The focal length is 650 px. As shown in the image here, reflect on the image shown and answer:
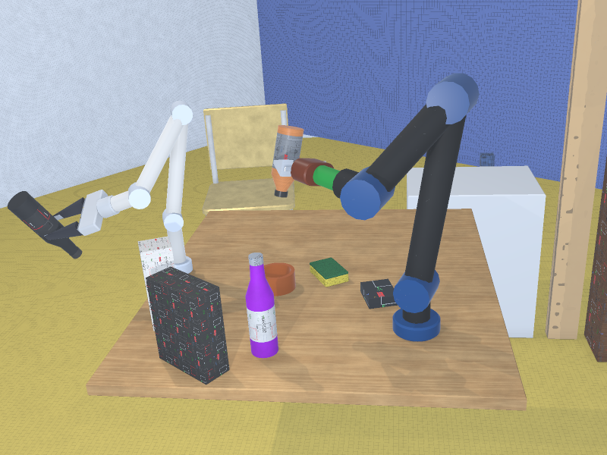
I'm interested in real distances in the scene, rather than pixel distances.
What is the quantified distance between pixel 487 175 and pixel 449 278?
1.144 meters

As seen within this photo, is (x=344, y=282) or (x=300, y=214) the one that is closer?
(x=344, y=282)

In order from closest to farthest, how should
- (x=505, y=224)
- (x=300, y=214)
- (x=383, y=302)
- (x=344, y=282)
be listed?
1. (x=383, y=302)
2. (x=344, y=282)
3. (x=300, y=214)
4. (x=505, y=224)

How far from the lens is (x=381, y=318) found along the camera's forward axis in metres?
1.516

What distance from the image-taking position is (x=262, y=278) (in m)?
1.343

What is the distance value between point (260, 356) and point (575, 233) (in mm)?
1607

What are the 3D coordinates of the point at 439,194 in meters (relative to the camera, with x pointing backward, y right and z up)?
(-1.288, 0.271, 0.066)

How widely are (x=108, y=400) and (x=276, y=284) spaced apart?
3.978 ft

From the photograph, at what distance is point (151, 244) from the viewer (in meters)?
1.486

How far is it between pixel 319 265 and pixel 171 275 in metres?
0.500

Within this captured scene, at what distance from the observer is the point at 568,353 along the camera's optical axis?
8.519ft

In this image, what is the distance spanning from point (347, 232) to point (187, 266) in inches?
20.21

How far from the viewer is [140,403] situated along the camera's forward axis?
2.461 m

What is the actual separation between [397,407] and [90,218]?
133.3 cm

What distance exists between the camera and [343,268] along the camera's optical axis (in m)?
1.707

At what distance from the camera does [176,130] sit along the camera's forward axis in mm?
1627

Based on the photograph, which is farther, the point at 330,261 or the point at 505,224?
the point at 505,224

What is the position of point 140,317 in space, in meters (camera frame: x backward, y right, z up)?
(-1.590, -0.400, -0.221)

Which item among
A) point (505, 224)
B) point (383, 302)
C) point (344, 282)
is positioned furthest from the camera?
point (505, 224)

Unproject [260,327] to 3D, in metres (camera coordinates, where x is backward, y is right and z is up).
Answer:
(-1.367, -0.091, -0.212)

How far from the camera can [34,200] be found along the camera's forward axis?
63.12 inches

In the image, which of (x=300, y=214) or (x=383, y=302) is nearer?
(x=383, y=302)

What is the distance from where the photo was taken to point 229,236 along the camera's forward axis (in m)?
2.018
